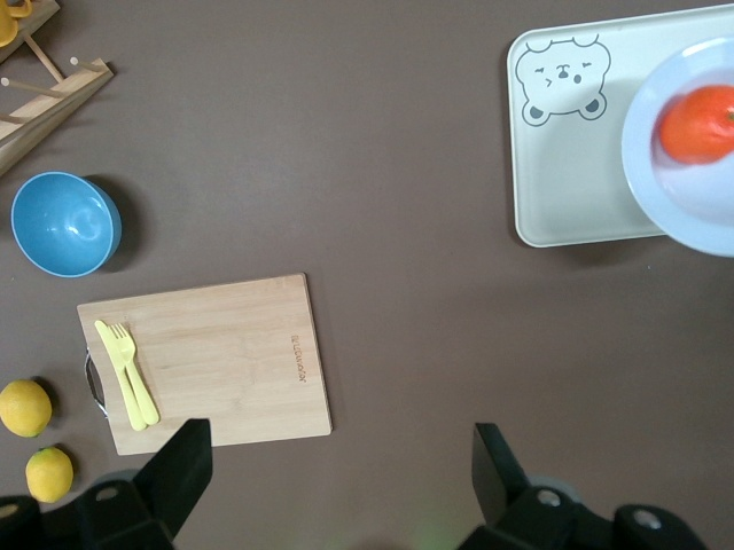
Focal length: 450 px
Suppose two copies of the cutting board located at (213, 359) slid sideways at the same speed in opposite directions. Which way, left or right, is the one that exits the photo last going?
right
If a pan meant to centre the cutting board located at (213, 359) went the wrong way, which edge of the view would the cutting board located at (213, 359) drift toward, left or right?
left
